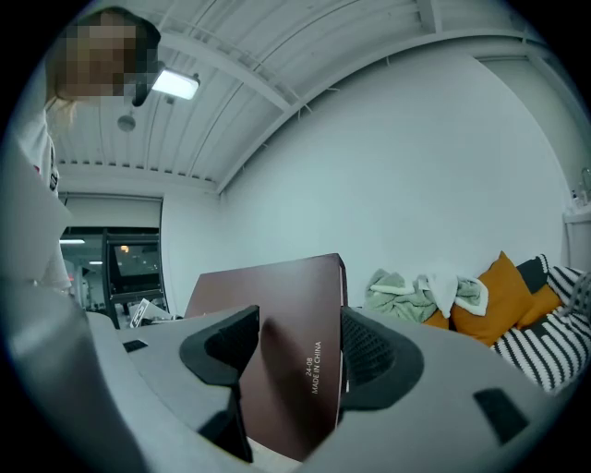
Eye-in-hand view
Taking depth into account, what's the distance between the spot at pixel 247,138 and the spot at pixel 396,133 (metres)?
1.86
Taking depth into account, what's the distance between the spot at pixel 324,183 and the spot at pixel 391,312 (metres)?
1.12
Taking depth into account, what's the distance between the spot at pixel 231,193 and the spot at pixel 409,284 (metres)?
2.74
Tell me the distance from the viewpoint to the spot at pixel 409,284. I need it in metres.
0.67
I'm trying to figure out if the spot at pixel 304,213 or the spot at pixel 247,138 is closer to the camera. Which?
spot at pixel 304,213
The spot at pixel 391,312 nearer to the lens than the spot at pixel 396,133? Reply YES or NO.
YES
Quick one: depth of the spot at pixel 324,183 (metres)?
1.22
